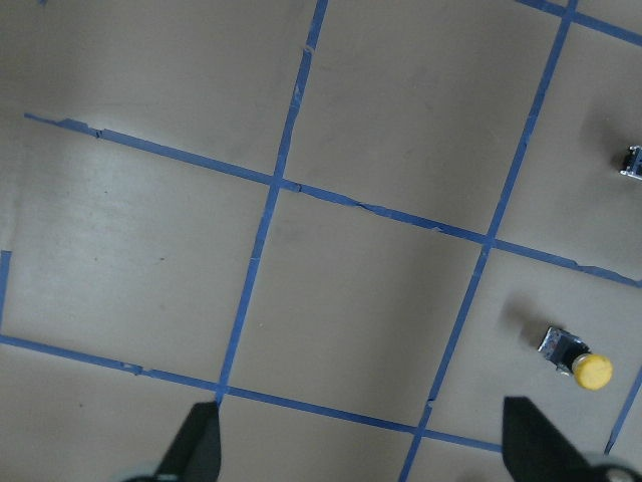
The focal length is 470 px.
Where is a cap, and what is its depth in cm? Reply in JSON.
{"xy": [592, 369], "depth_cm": 46.3}
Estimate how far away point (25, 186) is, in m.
0.464
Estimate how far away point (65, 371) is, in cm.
50.8
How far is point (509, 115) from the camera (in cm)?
47.9
